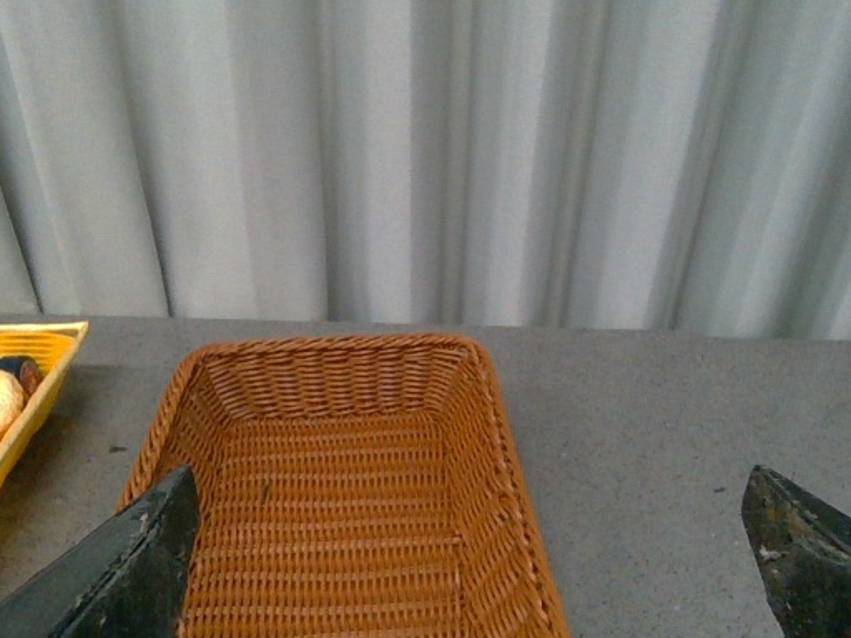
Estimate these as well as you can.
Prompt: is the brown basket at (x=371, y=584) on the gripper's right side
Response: no

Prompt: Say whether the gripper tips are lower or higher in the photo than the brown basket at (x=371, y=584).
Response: higher

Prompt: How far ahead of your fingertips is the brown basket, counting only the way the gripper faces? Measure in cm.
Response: 20.1

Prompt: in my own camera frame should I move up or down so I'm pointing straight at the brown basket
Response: down

